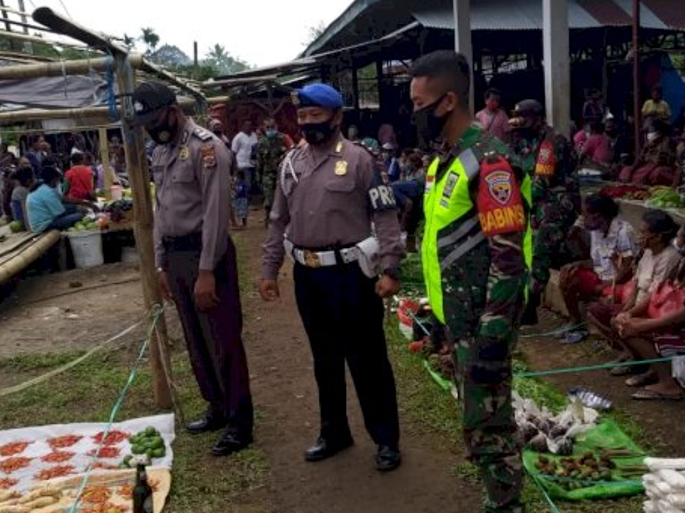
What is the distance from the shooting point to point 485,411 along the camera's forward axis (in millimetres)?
3224

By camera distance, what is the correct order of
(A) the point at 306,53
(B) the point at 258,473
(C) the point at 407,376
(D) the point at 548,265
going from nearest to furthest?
(B) the point at 258,473
(C) the point at 407,376
(D) the point at 548,265
(A) the point at 306,53

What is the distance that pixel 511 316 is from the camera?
3166 millimetres

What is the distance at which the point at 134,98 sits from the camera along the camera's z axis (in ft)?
16.5

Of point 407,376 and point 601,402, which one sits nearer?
point 601,402

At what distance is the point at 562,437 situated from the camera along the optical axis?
4.60 meters

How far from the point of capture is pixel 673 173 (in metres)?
9.99

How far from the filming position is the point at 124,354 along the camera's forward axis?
25.3 ft

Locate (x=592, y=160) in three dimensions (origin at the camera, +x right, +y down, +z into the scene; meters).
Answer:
(3.78, -1.46, 12.10)

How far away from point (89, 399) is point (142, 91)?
268cm

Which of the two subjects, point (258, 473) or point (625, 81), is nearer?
point (258, 473)

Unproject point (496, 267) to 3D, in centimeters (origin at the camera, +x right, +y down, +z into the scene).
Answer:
(59, 4, 312)

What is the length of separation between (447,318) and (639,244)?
3766 mm

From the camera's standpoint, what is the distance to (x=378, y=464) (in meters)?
4.58

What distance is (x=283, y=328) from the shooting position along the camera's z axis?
26.7 feet

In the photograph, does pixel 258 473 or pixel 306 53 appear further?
pixel 306 53

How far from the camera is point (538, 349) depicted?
6.77 metres

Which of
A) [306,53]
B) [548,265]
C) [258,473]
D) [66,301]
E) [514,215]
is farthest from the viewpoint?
[306,53]

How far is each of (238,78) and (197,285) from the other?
1527 cm

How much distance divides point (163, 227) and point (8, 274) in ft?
16.3

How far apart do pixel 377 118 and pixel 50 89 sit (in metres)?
9.17

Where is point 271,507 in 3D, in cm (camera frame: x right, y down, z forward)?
(-37, 131, 431)

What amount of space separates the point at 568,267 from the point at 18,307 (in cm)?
663
